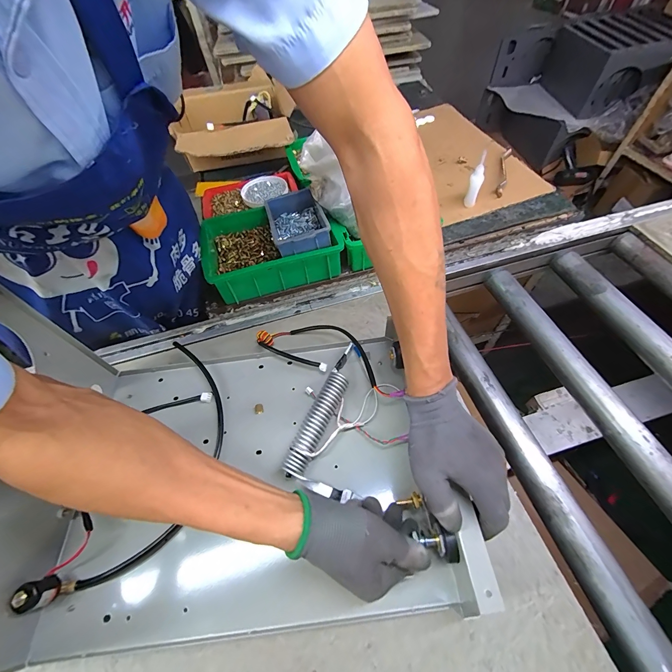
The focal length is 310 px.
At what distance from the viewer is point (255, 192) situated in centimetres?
66.3

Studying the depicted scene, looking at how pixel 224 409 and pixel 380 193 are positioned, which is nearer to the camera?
pixel 380 193

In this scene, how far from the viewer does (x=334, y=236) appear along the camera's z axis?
0.54m

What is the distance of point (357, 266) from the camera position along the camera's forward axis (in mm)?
585

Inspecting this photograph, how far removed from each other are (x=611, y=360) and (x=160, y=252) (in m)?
0.91

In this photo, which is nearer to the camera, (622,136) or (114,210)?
(114,210)

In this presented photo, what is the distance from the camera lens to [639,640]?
1.023 ft

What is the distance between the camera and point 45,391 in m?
0.25

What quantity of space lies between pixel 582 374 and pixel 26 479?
656 millimetres

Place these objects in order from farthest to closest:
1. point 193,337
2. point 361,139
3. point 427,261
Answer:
1. point 193,337
2. point 427,261
3. point 361,139

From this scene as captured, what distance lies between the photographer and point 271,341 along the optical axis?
51.1 cm

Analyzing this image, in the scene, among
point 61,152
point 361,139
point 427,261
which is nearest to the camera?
point 61,152

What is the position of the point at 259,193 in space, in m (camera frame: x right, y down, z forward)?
(-0.165, -0.307, 0.666)

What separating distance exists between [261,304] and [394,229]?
366 millimetres

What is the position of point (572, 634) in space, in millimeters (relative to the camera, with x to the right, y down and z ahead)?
(234, 296, 306)

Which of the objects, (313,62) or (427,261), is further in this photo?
(427,261)

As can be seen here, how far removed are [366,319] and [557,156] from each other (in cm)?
186.2

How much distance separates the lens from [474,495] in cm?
27.8

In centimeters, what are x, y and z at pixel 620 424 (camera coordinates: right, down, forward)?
(40.0, 12.4, 43.5)

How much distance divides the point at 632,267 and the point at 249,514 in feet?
2.71

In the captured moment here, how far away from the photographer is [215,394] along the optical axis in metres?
0.46

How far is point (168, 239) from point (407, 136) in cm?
37.5

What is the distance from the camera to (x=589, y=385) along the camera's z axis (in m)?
0.47
